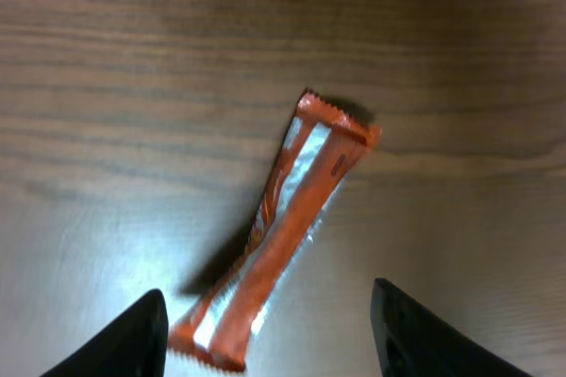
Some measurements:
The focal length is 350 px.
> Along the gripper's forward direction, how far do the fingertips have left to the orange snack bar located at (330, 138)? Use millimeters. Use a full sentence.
Only counting the approach direction, the orange snack bar located at (330, 138) is forward of the fingertip plane by 128 millimeters.
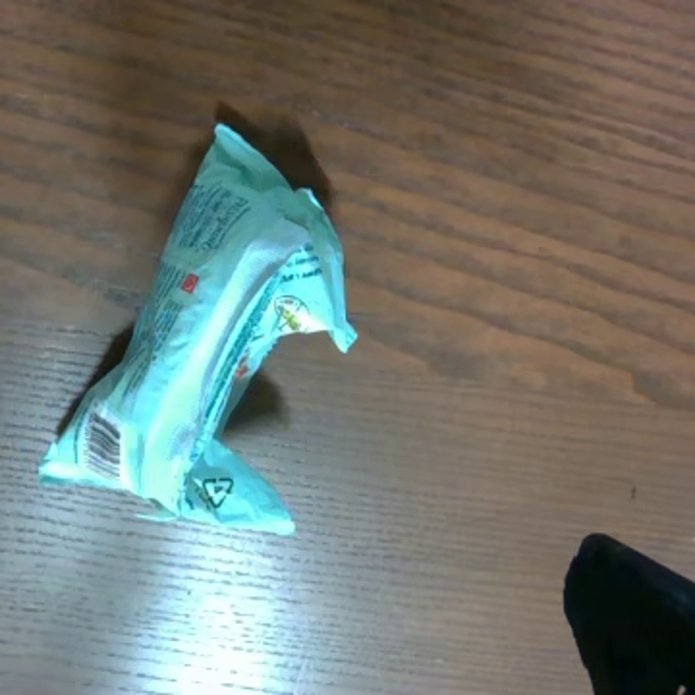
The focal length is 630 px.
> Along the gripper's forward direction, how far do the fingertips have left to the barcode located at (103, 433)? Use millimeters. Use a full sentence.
Only counting the approach direction, the barcode located at (103, 433) is forward of the fingertip plane by 81 millimeters.
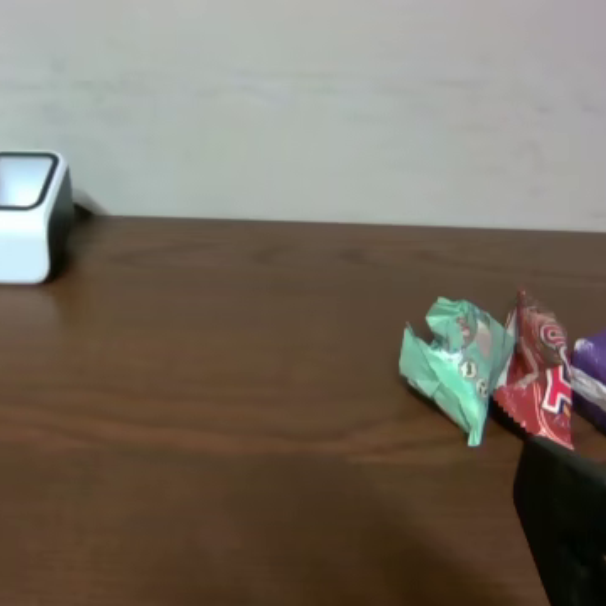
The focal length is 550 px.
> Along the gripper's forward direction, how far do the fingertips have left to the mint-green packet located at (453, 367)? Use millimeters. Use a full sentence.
Only counting the approach direction, the mint-green packet located at (453, 367) is forward of the fingertip plane by 209 millimeters.
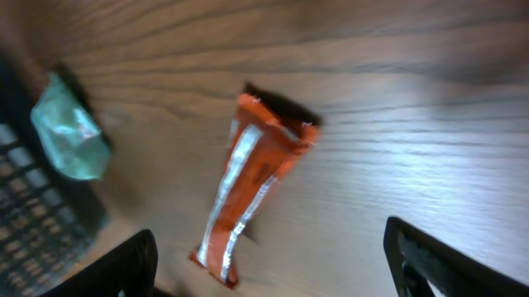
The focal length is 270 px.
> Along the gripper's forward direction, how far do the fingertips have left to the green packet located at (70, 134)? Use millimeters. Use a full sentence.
Only counting the approach direction, the green packet located at (70, 134) is forward of the fingertip plane by 191 millimeters.
